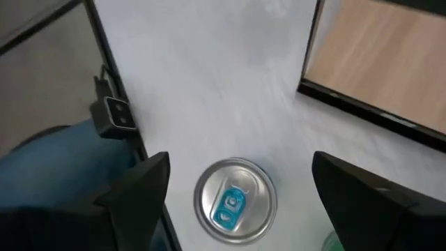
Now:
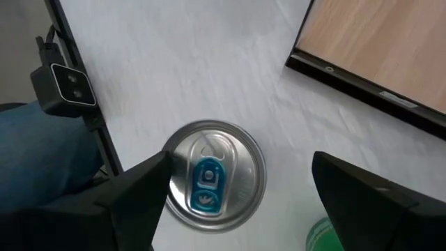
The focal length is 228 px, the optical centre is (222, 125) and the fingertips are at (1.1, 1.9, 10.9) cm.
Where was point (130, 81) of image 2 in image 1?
[164, 107]
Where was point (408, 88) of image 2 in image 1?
[405, 110]
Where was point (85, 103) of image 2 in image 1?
[128, 127]
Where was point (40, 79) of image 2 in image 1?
[97, 110]
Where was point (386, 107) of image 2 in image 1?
[390, 126]
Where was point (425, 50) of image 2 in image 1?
[419, 77]
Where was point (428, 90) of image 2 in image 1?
[425, 112]
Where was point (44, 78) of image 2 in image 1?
[99, 109]
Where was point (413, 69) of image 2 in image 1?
[409, 93]
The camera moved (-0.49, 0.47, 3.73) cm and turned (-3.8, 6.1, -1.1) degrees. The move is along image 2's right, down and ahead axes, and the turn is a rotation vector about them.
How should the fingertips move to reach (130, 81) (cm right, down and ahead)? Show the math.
Same point in image 1: (164, 107)
Lens distortion: small
Without the rotation = (164, 107) rotated by (3.8, -6.1, 1.1) degrees = (137, 89)
Shift in y = 89 - 81 = 8 px, too small to triangulate
Depth by eye ≈ 26.1 cm
Right of the camera = (x - centre x) · depth / focal length = (130 - 222) · 26.1 / 228 = -10.5 cm
Down from the camera = (y - centre y) · depth / focal length = (81 - 125) · 26.1 / 228 = -5.0 cm
Offset = (right, down, depth) - fingertips = (-10.5, -5.0, 26.1) - (1.1, 1.9, 10.9) = (-11.6, -6.9, 15.2) cm
Between the fingers? no
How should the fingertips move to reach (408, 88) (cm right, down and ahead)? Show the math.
Same point in image 1: (405, 110)
Lens distortion: small
Without the rotation = (405, 110) rotated by (3.8, -6.1, 1.1) degrees = (369, 99)
Shift in x = 369 - 408 = -39 px
Pixels from centre = 369 - 222 = 147 px
Depth = (focal length · move right - pixels from centre · move ahead) / shift = (228 · (-0.49) - 147 · 3.73) / (-39) = (-111.72 - 548.31) / (-39) = -660.03 / (-39) = 16.9 cm
Right of the camera ≈ 14.0 cm
Down from the camera ≈ -2.8 cm
Offset = (right, down, depth) - fingertips = (14.0, -2.8, 16.9) - (1.1, 1.9, 10.9) = (12.9, -4.7, 6.0) cm
Between the fingers? no
